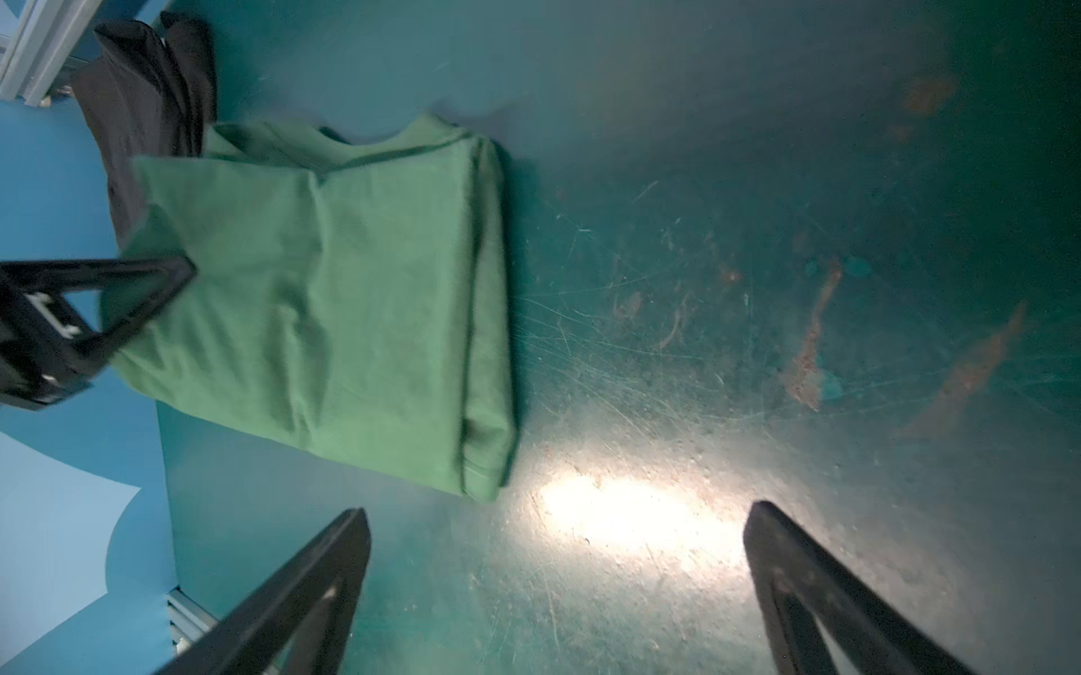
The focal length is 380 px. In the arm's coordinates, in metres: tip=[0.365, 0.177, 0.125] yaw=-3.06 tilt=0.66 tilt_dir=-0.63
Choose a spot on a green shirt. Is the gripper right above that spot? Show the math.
Green shirt: pixel (328, 341)
Spot straight below the gripper: (649, 412)
Gap right in the image ≈ -0.215 m
Gap up in the image ≈ 0.026 m
Image right, in the arm's axes = (cos(yaw), sin(yaw)) = (cos(-3.06), sin(-3.06)) = (-0.997, -0.082)
Image up, in the arm's axes = (-sin(yaw), cos(yaw)) = (0.082, -0.997)
Move = gap right · image right + gap up · image up = -0.215 · (-0.997, -0.082) + 0.026 · (0.082, -0.997) = (0.216, -0.008) m
New position = tip + move = (0.365, 0.177) + (0.216, -0.008) = (0.581, 0.169) m
Length of the move = √(0.216² + (-0.008)²) = 0.216 m
Lined up (within 0.02 m)? 0.216 ≥ 0.02, so no
